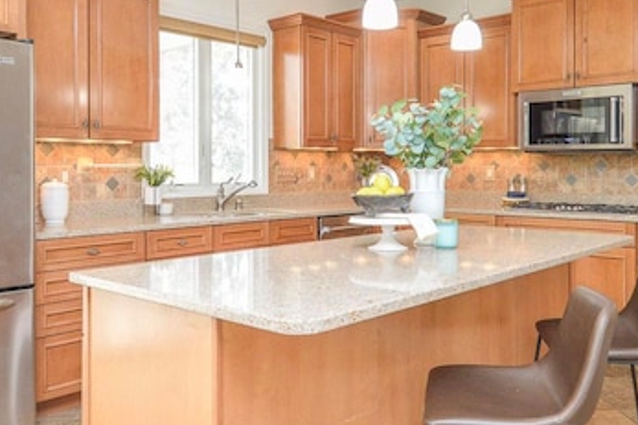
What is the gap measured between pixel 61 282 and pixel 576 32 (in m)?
3.67

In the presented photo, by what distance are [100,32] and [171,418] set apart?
263 centimetres

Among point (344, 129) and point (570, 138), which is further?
point (344, 129)

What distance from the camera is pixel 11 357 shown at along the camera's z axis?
2861 mm

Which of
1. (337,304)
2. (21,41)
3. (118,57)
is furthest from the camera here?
(118,57)

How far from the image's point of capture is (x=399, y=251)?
235cm

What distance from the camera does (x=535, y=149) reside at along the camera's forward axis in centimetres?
475

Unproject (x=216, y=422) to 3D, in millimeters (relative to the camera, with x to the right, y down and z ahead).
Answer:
(-242, 488, 1556)

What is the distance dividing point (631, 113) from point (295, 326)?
3764mm

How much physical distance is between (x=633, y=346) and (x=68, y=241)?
8.25 feet

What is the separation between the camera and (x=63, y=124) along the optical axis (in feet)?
11.5

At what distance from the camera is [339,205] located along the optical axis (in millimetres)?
5300

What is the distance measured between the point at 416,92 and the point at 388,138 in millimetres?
3071

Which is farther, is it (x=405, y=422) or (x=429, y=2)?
(x=429, y=2)

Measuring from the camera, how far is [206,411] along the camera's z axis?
157cm

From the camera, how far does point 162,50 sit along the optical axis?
4392 mm

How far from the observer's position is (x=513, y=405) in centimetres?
171

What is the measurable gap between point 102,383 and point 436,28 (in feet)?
13.8

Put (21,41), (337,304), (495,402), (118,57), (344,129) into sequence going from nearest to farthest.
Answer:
(337,304)
(495,402)
(21,41)
(118,57)
(344,129)

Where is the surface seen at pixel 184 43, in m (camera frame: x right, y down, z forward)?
(-0.96, -1.21, 4.55)

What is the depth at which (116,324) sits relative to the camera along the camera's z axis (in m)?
1.84

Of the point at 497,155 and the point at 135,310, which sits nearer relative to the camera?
the point at 135,310

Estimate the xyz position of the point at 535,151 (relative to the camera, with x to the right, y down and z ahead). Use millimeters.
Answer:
(1618, -459, 4832)
